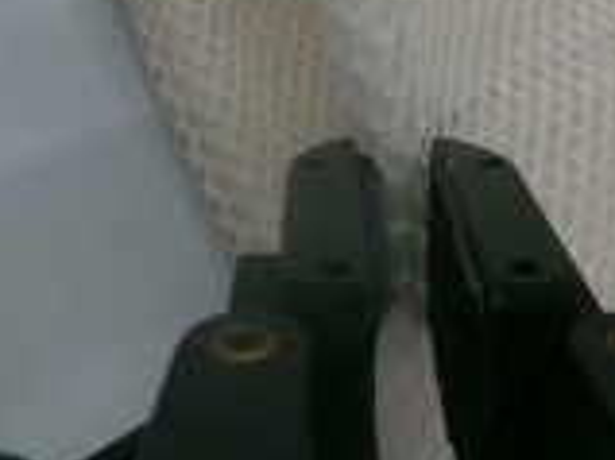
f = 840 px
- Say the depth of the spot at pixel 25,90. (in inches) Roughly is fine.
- About 5 in
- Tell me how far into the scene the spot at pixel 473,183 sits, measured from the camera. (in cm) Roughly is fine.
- About 9 cm
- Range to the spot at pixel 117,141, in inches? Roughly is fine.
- About 6 in
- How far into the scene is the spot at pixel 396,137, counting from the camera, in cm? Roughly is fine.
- About 11 cm
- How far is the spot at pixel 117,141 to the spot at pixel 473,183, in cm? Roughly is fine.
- About 7 cm
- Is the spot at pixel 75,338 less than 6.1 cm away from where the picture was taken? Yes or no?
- No
